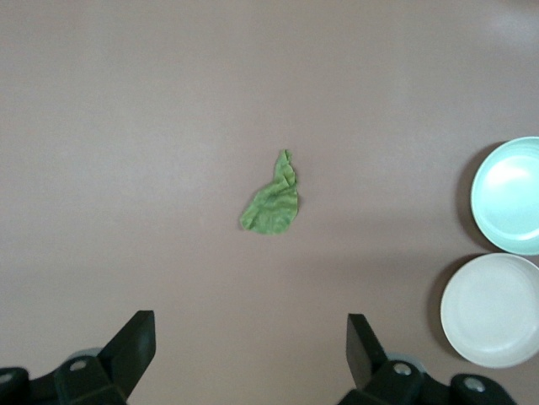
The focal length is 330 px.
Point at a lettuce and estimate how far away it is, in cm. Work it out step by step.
Location: (271, 205)
Edge pixels: (263, 188), (297, 210)
Size in the image = √((297 - 263)² + (210 - 188)²) = 40 px
Real size ≈ 7.0 cm
Depth = focal length · real size / size in the image = 330 · 7.0 / 40 = 57.8 cm
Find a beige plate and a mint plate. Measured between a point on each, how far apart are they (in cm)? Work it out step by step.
Beige plate: at (491, 310), depth ≈ 57.1 cm
Mint plate: at (509, 197), depth ≈ 56.2 cm
Offset in the image plane ≈ 20.2 cm
Depth offset = 57.1 - 56.2 = 0.9 cm
Distance = √(offset in the image plane² + depth offset²) = √(20.2² + 0.9²) = 20.2 cm
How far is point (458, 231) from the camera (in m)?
0.571
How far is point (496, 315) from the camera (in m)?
0.571
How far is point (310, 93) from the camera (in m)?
0.555
